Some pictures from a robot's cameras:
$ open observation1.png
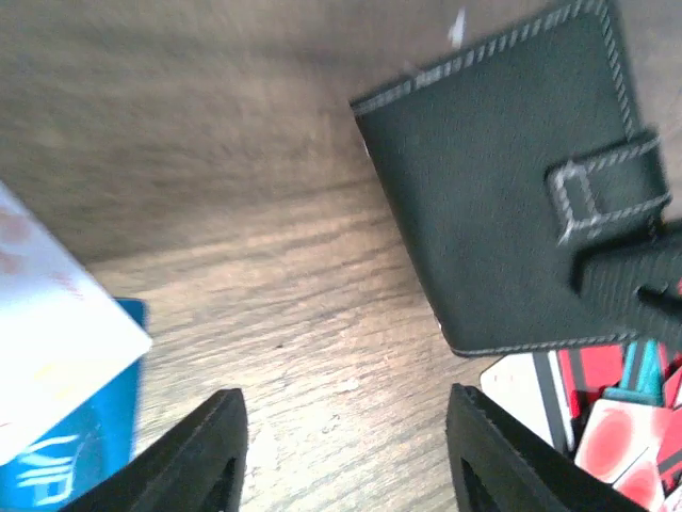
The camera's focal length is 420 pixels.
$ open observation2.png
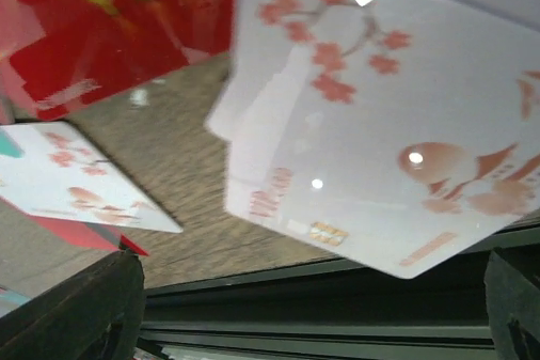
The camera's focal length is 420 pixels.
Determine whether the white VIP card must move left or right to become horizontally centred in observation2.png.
Left
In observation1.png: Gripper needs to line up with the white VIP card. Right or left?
Left
